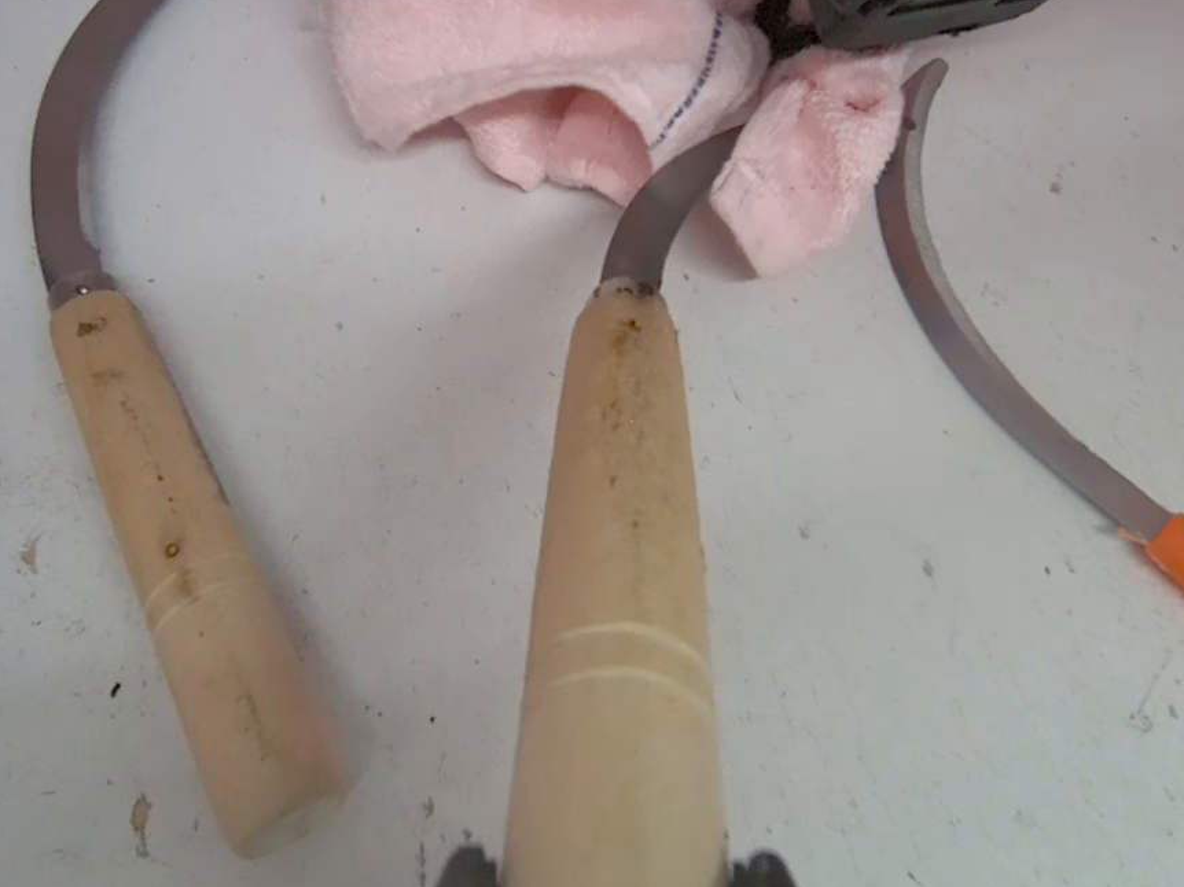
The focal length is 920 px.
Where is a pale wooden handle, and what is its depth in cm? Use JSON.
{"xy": [256, 721], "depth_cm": 17.3}
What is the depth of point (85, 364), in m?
0.212
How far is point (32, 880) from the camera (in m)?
0.175
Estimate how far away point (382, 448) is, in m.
0.227
